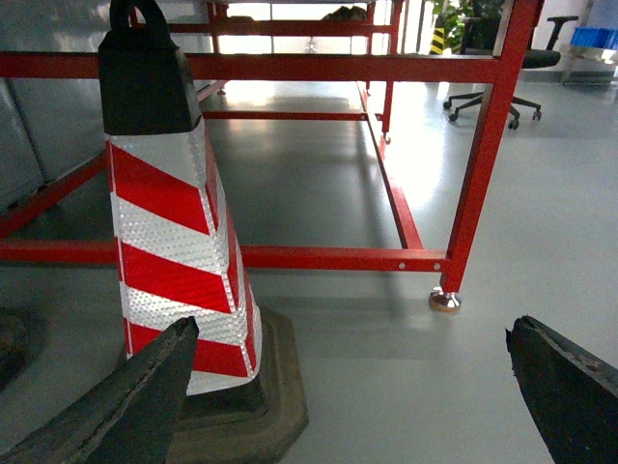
Question: Distance of the point at (359, 347) from camera < 100 cm?
Answer: yes

Question: Distance of the point at (115, 96) from camera < 30 cm?
Answer: no

Question: Distance of the point at (110, 82) from camera < 20 cm?
Answer: no

